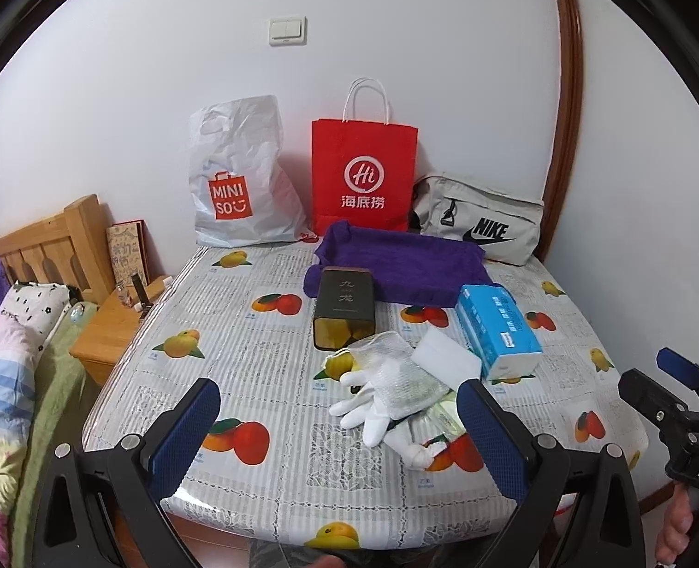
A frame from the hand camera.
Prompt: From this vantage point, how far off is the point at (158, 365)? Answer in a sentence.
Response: From the viewpoint of this photo, the point at (158, 365) is 32.3 cm away.

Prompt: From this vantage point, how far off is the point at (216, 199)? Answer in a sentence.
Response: From the viewpoint of this photo, the point at (216, 199) is 51.5 cm away.

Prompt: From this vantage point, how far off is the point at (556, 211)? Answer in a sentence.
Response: From the viewpoint of this photo, the point at (556, 211) is 70.7 cm away.

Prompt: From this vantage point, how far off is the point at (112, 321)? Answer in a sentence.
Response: From the viewpoint of this photo, the point at (112, 321) is 60.5 cm away.

